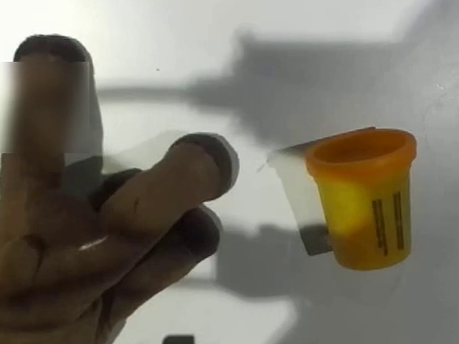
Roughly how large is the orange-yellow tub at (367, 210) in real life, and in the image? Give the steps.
Actual size ≈ 6.9 cm
Edges: (361, 129), (361, 270)
Size in pixels = 270 - 129 = 141 px
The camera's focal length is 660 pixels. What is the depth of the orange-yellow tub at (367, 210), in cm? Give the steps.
Depth = focal length · actual size / size in pixels = 660 · 6.9 / 141 = 32.3 cm
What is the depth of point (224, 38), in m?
0.306
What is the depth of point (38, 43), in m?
0.297
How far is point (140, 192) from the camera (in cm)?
26.7
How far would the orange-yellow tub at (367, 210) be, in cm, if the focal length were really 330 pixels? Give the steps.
Depth = focal length · actual size / size in pixels = 330 · 6.9 / 141 = 16.1 cm
